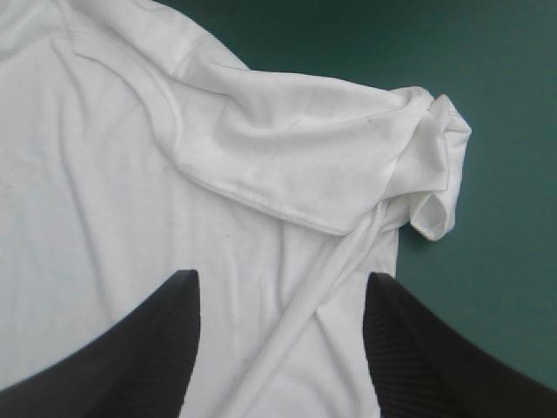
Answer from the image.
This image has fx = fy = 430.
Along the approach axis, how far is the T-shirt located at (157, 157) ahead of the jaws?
254 mm.
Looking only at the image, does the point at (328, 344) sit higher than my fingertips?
No.
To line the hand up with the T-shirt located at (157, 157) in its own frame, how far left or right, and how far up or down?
Left: 105 mm and down: 33 mm.
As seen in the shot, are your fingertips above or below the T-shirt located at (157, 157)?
Below.
